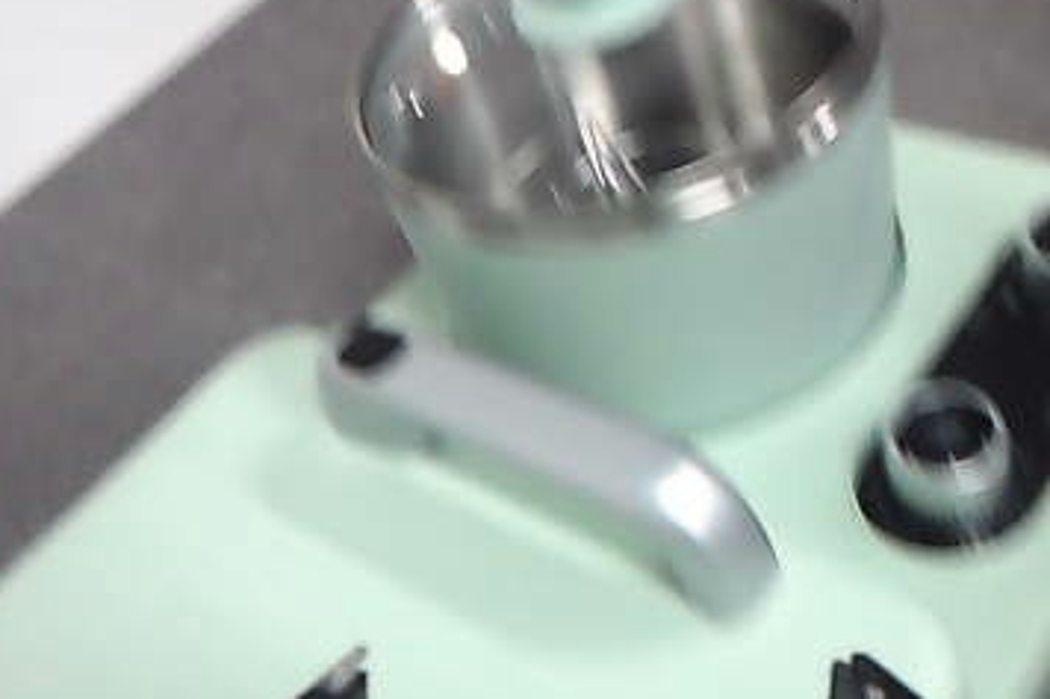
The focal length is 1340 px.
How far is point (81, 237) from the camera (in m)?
0.66
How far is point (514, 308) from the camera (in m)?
0.37
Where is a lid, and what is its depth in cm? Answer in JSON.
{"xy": [496, 113], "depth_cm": 43.4}
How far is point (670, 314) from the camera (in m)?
0.36
